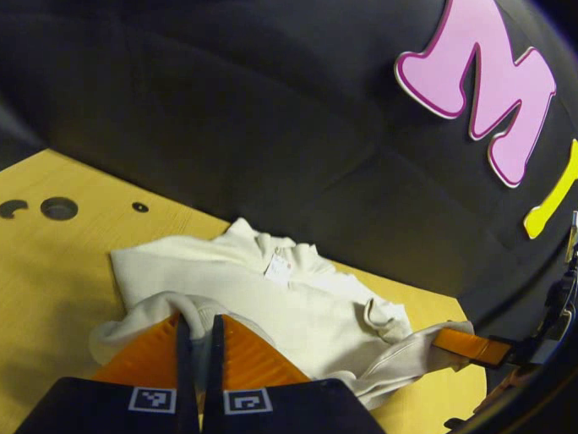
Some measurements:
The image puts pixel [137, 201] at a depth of 36.0 centimeters.
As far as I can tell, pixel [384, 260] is 49.9 centimeters from the camera.
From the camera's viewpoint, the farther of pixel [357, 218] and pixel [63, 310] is pixel [357, 218].
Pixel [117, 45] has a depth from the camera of 19.6 centimeters.
